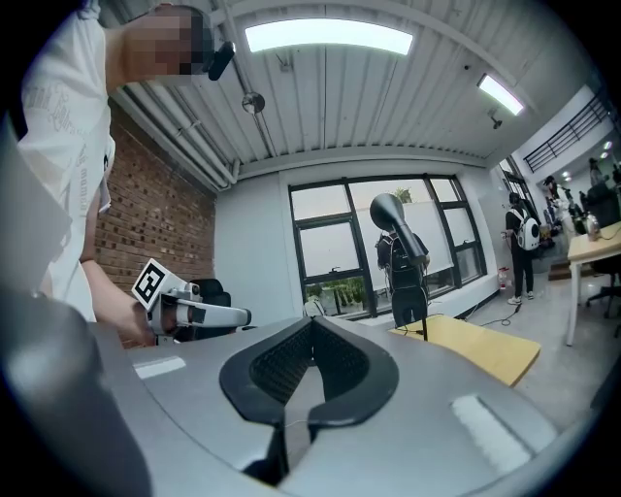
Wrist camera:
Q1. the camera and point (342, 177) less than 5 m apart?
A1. Yes

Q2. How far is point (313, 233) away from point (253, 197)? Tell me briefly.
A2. Taking depth into account, point (313, 233) and point (253, 197) are 1.03 m apart.

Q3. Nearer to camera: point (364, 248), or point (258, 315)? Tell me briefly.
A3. Point (364, 248) and point (258, 315) differ in depth, and the closer of them is point (258, 315).

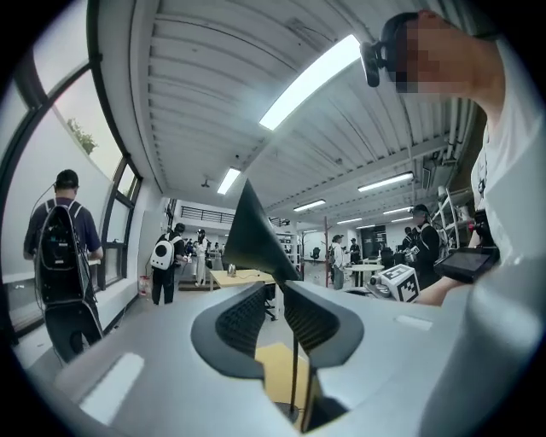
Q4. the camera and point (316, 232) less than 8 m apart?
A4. Yes

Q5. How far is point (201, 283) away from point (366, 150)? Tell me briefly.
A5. Taking depth into account, point (201, 283) and point (366, 150) are 4.81 m apart.

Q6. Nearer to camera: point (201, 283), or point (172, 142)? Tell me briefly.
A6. Point (201, 283) and point (172, 142) differ in depth, and the closer of them is point (172, 142).

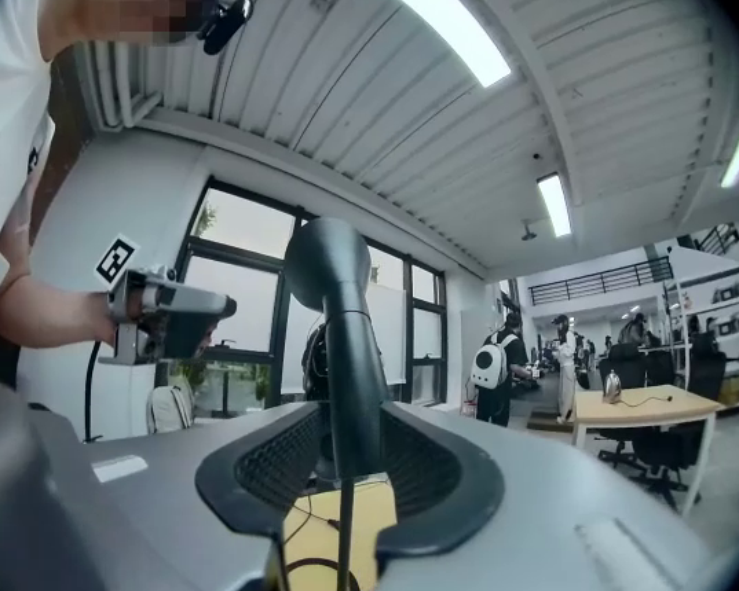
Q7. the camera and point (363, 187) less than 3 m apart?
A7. Yes

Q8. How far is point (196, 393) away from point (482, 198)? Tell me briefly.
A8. Taking depth into account, point (196, 393) and point (482, 198) are 3.37 m apart.

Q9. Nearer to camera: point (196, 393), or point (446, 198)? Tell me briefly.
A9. Point (196, 393) and point (446, 198) differ in depth, and the closer of them is point (196, 393).

